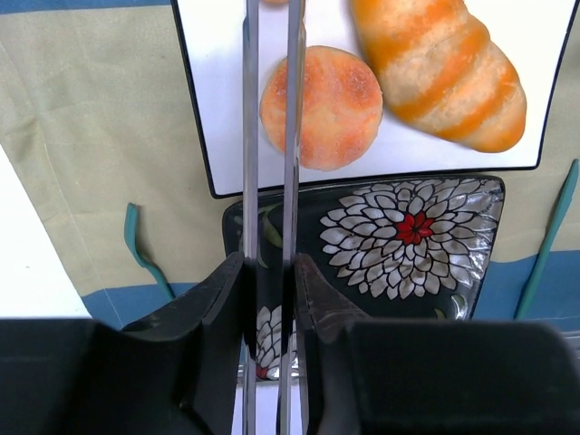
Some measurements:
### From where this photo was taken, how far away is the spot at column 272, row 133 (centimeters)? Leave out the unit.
19.5

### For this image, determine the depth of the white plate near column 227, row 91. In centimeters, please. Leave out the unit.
20.3

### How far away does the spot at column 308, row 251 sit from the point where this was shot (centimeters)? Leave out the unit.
27.3

